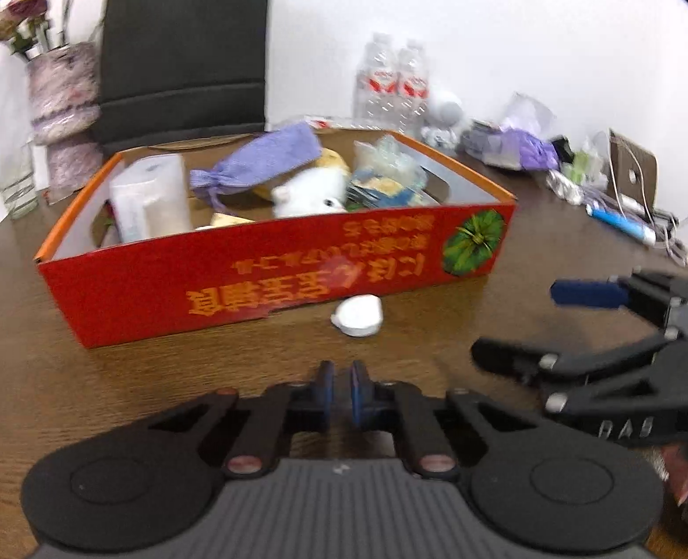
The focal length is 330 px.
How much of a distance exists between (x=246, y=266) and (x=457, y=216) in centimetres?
13.9

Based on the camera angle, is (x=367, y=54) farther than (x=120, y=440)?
Yes

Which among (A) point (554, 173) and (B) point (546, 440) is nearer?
(B) point (546, 440)

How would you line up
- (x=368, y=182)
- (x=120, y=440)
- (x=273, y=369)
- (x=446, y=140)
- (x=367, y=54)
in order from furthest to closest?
(x=446, y=140), (x=367, y=54), (x=368, y=182), (x=273, y=369), (x=120, y=440)

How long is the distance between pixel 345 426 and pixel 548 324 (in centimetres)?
18.3

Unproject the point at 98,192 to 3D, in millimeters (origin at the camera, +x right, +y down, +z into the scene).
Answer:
(-211, -77, 219)

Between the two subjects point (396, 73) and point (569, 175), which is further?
point (569, 175)

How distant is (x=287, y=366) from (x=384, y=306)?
3.24 inches

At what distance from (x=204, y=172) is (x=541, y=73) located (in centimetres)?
83.5

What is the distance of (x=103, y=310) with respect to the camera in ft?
0.51

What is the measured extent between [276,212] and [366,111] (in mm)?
393

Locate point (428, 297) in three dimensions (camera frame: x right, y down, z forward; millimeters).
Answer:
(63, 13, 241)

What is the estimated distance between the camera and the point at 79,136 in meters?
0.35

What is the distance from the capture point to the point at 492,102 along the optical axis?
637 millimetres

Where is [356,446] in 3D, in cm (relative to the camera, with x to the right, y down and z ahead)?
(0.6, 8.0, 14.4)

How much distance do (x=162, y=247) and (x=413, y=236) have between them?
5.89 inches

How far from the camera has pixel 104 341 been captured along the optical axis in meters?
0.17

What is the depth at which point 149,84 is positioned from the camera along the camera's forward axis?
34.5 centimetres

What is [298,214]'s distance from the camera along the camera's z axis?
0.864 feet

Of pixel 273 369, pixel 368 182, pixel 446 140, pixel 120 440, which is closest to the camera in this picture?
pixel 120 440

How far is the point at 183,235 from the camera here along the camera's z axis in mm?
150

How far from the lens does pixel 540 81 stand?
2.054ft

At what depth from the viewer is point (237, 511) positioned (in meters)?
0.04
